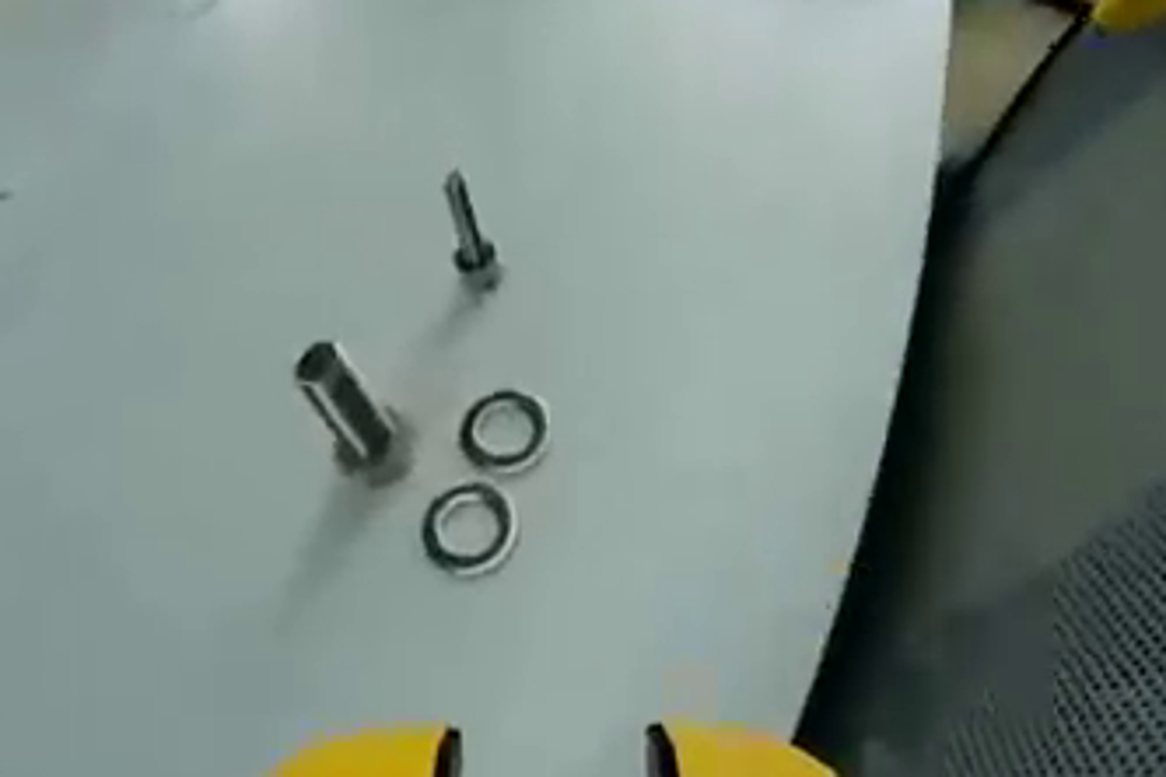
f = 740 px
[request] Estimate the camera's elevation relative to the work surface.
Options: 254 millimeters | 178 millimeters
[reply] 254 millimeters
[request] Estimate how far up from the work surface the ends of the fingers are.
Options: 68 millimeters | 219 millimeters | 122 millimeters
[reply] 122 millimeters
